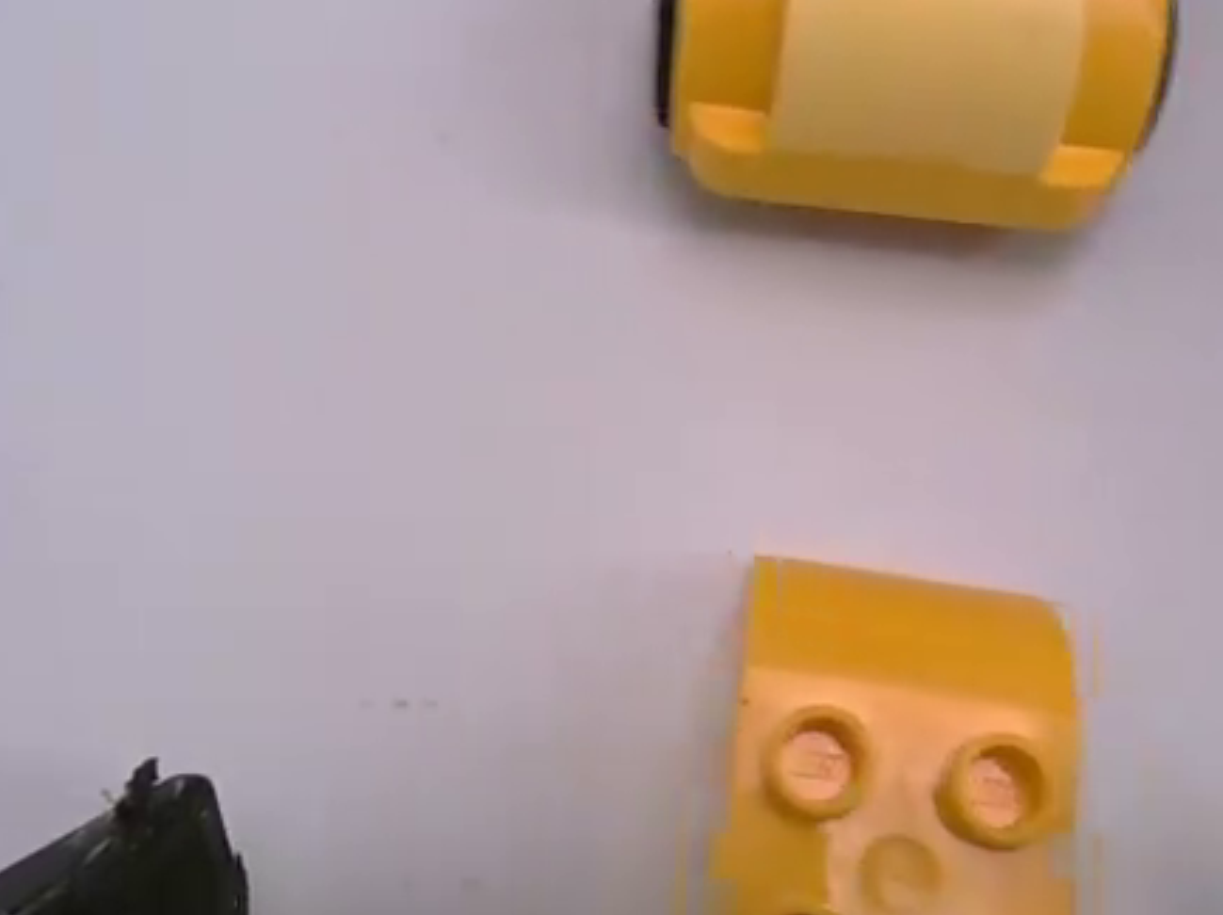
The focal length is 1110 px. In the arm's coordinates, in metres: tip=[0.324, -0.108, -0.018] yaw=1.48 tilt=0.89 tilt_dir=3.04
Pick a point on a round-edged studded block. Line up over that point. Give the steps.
Round-edged studded block: pixel (902, 876)
Spot straight below the gripper: (761, 837)
Gap right in the picture ≈ 0.011 m
Gap up in the picture ≈ -0.003 m
Picture right, in the arm's axes = (cos(yaw), sin(yaw)) = (cos(1.48), sin(1.48)) = (0.091, 0.996)
Picture up, in the arm's axes = (-sin(yaw), cos(yaw)) = (-0.996, 0.091)
Move = gap right × picture right + gap up × picture up = 0.011 × (0.091, 0.996) + (-0.003) × (-0.996, 0.091) = (0.004, 0.011) m
Goal = tip + move = (0.324, -0.108) + (0.004, 0.011) = (0.328, -0.097) m
Length of the move = √(0.004² + 0.011²) = 0.012 m
Lined up already (within 0.02 m)? 0.012 < 0.02, so yes
